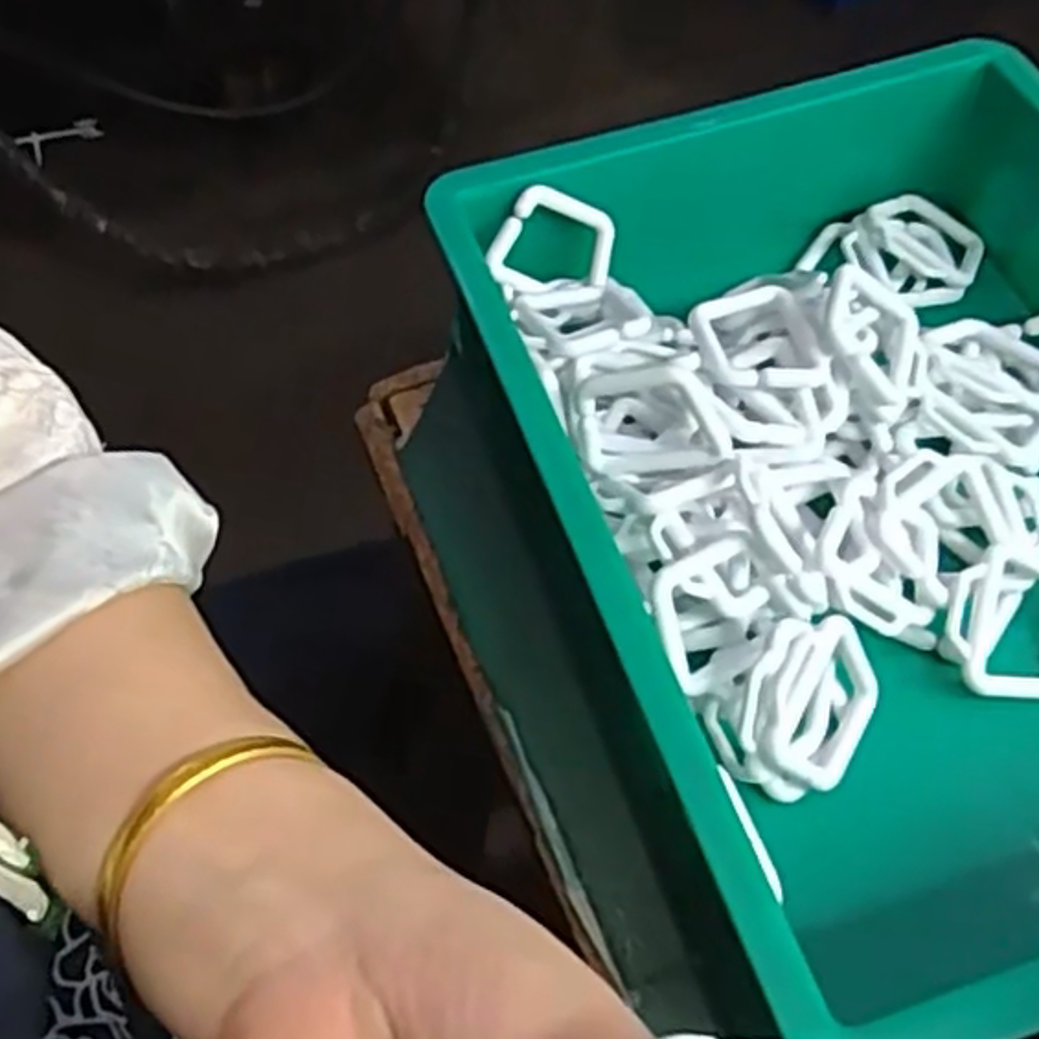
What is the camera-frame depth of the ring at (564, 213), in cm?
45.4
